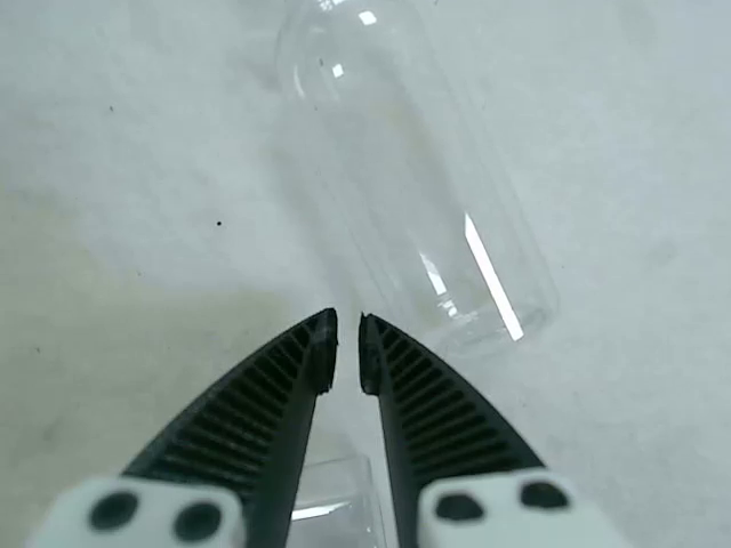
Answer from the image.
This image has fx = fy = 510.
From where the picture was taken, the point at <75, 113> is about 15 cm away.
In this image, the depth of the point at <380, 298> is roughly 16 cm.
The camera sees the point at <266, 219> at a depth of 15 cm.
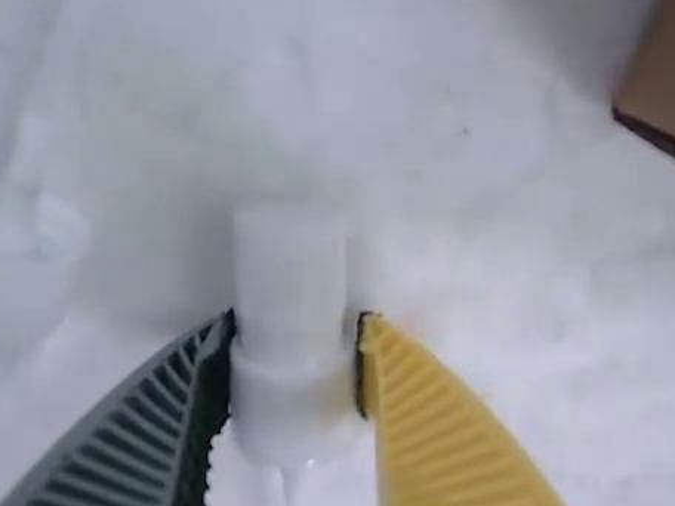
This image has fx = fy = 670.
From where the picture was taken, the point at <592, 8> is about 11 cm away.
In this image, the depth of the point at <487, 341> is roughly 14 cm.
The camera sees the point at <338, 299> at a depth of 12 cm.
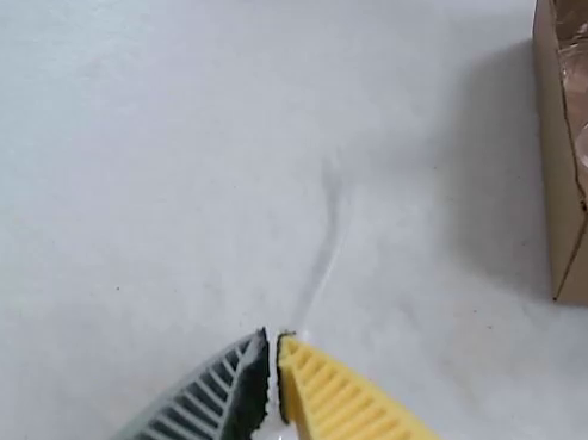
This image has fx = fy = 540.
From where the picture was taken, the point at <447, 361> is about 19 cm away.
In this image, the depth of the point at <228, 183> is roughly 27 cm.
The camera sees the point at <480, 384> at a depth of 18 cm.
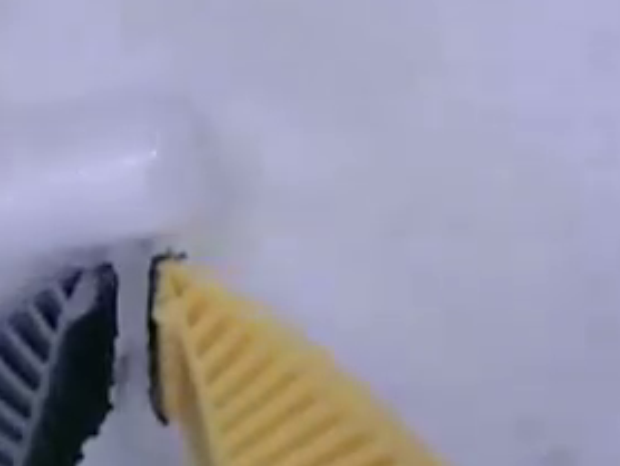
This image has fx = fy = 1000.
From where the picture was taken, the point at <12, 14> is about 13 cm away.
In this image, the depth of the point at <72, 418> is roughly 11 cm.
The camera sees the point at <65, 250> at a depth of 15 cm.
